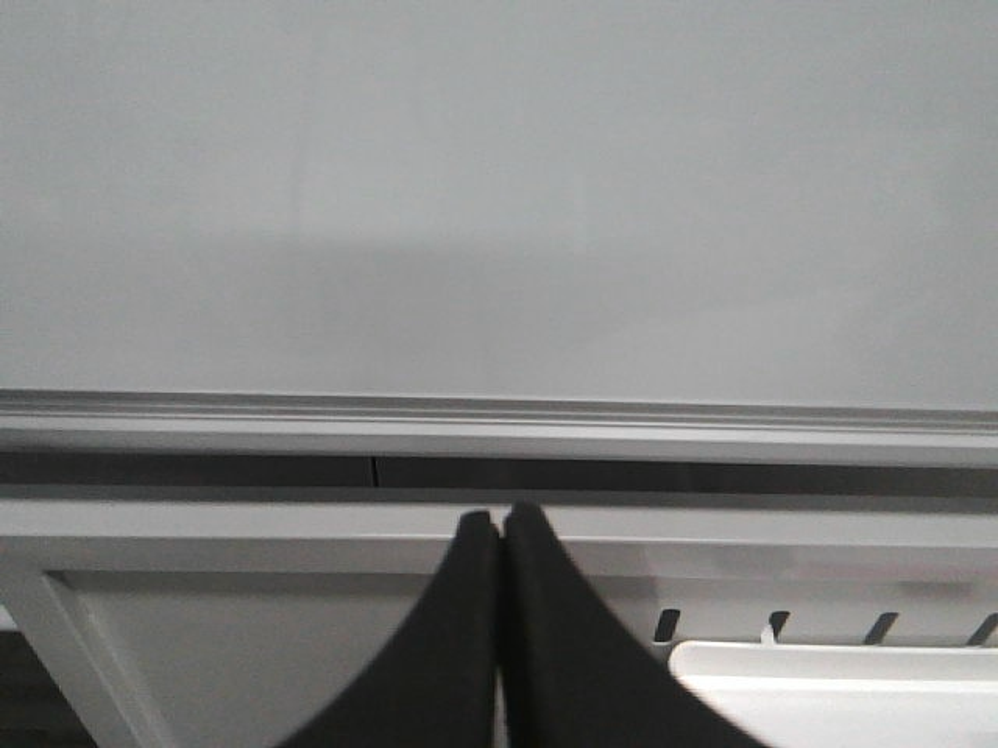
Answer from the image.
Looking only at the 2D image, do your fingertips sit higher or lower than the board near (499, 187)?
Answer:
Lower
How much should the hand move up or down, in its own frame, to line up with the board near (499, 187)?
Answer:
Up 0.042 metres
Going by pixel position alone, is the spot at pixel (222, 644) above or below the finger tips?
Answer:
Below
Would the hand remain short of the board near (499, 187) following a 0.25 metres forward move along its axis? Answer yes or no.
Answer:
No
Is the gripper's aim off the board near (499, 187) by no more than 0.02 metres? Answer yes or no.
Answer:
No
